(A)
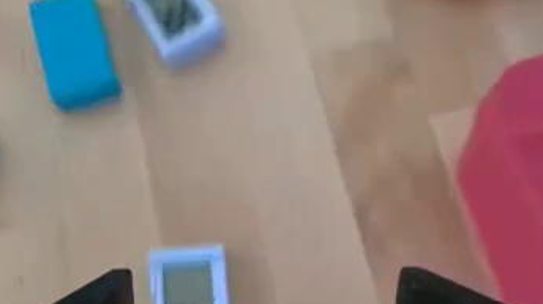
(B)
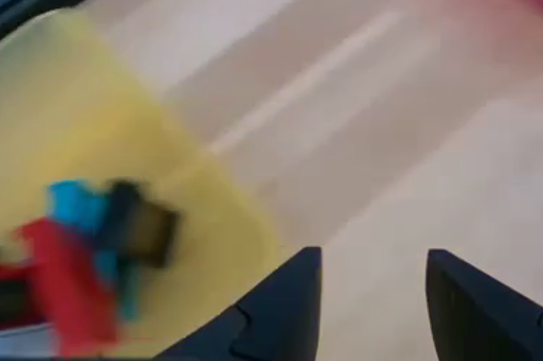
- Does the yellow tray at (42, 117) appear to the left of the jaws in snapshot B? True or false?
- true
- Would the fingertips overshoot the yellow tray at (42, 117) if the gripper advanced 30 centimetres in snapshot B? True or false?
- true
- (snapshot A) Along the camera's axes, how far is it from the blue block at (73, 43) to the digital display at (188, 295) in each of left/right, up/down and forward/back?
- right by 6.1 centimetres / down by 12.4 centimetres / back by 3.0 centimetres
